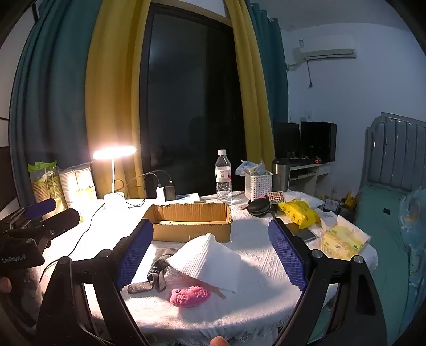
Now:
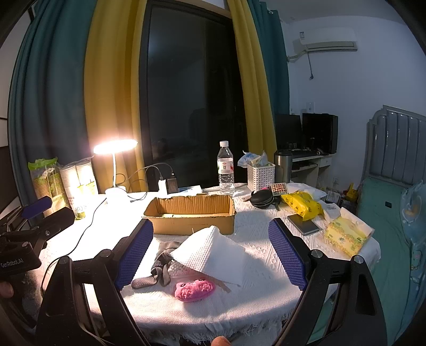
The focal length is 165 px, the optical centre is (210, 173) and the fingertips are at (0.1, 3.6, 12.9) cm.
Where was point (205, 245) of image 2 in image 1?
[201, 252]
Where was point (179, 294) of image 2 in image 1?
[175, 300]
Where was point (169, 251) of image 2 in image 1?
[166, 258]
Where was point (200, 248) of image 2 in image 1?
[195, 255]
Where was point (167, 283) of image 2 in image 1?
[163, 288]
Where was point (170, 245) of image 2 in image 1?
[167, 252]
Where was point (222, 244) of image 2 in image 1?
[218, 252]
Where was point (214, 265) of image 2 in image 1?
[209, 272]
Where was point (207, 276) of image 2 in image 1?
[202, 282]
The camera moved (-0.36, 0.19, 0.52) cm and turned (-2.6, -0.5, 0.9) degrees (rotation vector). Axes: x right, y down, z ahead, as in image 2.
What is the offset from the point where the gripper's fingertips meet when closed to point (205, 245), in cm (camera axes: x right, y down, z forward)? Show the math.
Match in image 1: (201, 252)
Lens distortion: small
Without the rotation = (201, 252) rotated by (2.6, 0.5, -0.9) degrees = (204, 243)
Shift in y = 243 − 245 = -2 px, too small to triangulate
Depth ≈ 30.0 cm
Right of the camera ≈ -1.0 cm
Down from the camera ≈ 13.9 cm
Offset = (right, down, depth) − fingertips = (-1.0, 13.9, 30.0) − (0.1, 3.6, 12.9) = (-1.1, 10.3, 17.1) cm
Between the fingers? no
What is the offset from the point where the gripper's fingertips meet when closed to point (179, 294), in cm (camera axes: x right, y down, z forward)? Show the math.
Match in image 1: (175, 300)
Lens distortion: too large to triangulate
Depth ≈ 22.7 cm
Right of the camera ≈ -5.4 cm
Down from the camera ≈ 21.2 cm
Offset = (right, down, depth) − fingertips = (-5.4, 21.2, 22.7) − (0.1, 3.6, 12.9) = (-5.5, 17.6, 9.8) cm
Between the fingers? no
